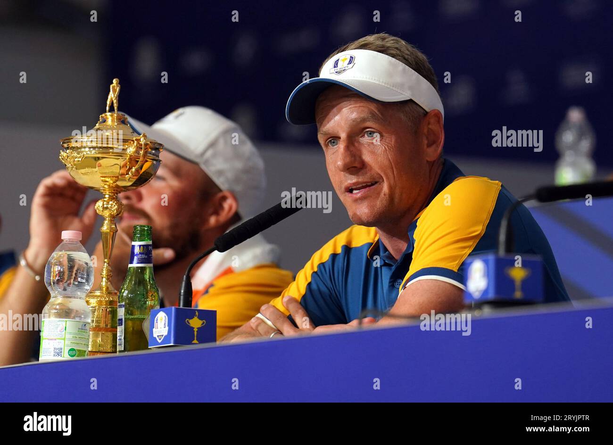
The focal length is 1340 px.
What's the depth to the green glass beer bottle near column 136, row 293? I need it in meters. ~1.932 m
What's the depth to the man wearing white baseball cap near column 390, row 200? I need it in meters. ~2.007 m
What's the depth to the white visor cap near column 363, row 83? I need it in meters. ~1.965 m
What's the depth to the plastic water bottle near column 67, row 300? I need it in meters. ~1.939 m
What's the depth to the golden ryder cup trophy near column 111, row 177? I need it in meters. ~2.042 m
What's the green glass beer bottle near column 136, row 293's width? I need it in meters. ~0.057 m
